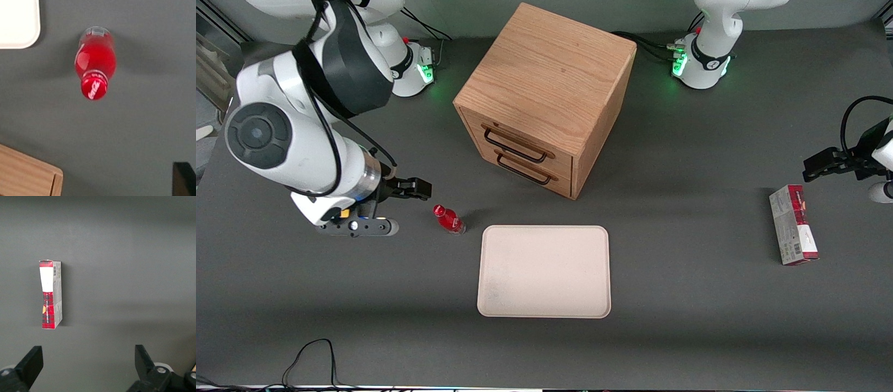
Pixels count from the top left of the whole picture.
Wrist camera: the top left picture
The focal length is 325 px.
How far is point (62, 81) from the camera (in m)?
0.528
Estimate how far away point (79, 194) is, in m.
0.596
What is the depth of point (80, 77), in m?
0.386
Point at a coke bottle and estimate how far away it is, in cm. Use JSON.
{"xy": [96, 64], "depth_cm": 37.3}
